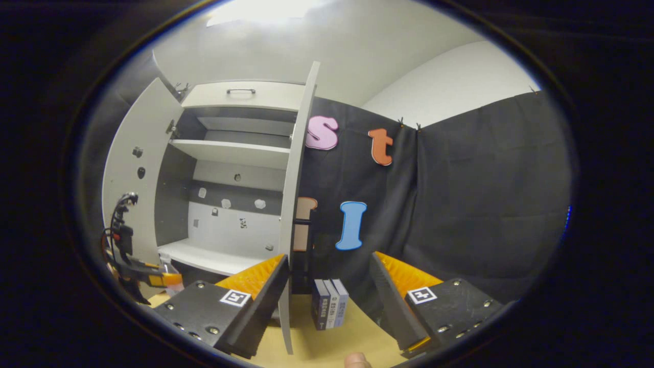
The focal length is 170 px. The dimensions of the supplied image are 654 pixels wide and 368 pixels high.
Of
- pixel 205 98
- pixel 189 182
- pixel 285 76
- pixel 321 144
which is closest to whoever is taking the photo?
pixel 205 98

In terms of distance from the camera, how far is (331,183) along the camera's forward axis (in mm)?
858

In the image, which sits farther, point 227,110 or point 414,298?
point 227,110

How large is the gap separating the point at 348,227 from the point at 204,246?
2.574 feet

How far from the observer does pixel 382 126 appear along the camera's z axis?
2.939ft

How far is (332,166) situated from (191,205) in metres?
0.776

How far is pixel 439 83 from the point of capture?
789mm

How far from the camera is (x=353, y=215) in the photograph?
0.873m

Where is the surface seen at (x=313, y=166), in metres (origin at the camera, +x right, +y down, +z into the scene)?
(-0.071, -0.128, 0.850)

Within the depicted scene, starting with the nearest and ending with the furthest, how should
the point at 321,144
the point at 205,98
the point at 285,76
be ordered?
the point at 205,98, the point at 321,144, the point at 285,76

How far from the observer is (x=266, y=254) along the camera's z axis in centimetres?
69.1

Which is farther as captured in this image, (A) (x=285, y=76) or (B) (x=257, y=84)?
(A) (x=285, y=76)

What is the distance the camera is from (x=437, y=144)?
724 millimetres

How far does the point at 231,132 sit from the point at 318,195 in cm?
58.2

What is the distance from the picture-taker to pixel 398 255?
0.889m

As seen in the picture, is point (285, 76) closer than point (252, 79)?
No

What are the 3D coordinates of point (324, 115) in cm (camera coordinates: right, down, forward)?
(-1.6, -47.8, 86.4)

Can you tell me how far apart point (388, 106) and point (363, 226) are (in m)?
1.333

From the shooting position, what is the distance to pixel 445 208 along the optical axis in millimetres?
655

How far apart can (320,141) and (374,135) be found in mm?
319

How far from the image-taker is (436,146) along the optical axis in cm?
73.0

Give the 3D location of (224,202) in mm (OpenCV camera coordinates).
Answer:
(-487, 77, 656)

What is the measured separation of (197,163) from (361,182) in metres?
0.870
